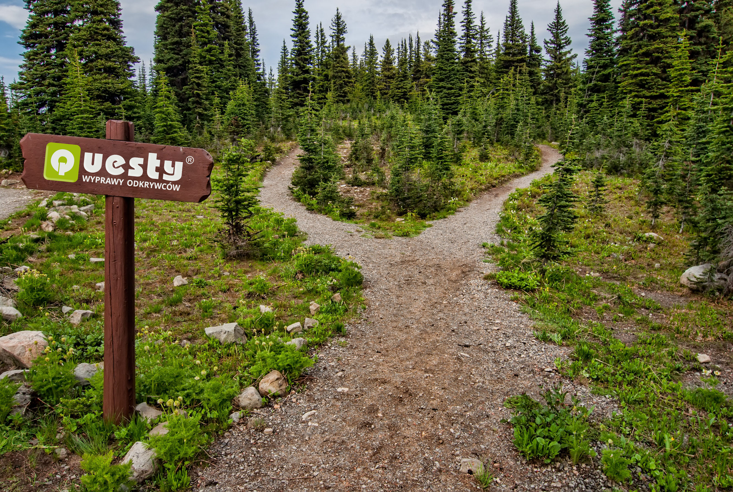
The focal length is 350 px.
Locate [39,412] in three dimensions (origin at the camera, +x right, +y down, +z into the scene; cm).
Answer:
(-409, 208, 439)

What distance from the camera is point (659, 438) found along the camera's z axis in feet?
14.8

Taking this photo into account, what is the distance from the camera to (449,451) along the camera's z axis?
4.41 m

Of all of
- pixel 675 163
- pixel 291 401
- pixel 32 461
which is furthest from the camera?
pixel 675 163

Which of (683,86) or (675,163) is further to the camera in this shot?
(683,86)

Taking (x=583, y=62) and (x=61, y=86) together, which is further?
(x=583, y=62)

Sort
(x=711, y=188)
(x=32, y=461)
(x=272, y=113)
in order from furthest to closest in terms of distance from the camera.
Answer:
1. (x=272, y=113)
2. (x=711, y=188)
3. (x=32, y=461)

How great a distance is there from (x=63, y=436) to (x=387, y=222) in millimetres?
14862

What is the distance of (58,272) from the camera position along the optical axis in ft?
28.2

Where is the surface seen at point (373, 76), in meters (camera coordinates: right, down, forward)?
(1.27, -28.89, 60.09)

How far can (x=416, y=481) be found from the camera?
3961 millimetres

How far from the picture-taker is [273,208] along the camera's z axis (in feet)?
59.8

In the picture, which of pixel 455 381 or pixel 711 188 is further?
pixel 711 188

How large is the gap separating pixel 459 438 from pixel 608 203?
19993 millimetres

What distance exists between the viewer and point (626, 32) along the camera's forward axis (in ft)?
126

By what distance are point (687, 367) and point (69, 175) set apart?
10135mm

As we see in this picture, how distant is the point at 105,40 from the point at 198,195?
38.5 metres

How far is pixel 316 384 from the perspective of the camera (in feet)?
19.2

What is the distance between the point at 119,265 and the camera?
13.6ft

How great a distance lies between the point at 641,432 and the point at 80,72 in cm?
3860

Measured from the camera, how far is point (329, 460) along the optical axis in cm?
427

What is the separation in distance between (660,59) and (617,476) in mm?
45342

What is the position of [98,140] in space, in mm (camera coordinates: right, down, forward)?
(-3011, -1180, 3947)
